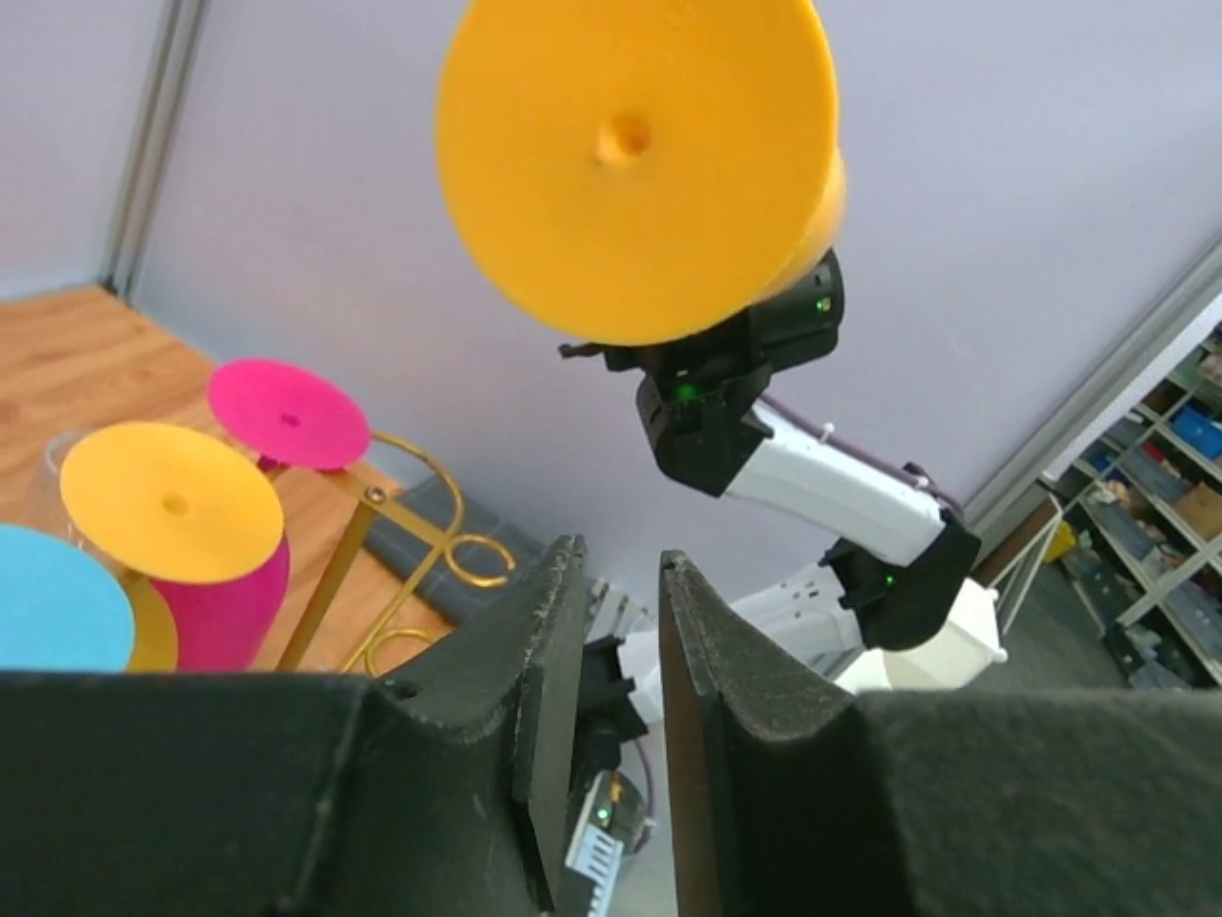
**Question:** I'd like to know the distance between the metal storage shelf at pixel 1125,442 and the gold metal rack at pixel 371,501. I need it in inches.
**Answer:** Approximately 262.6 inches.

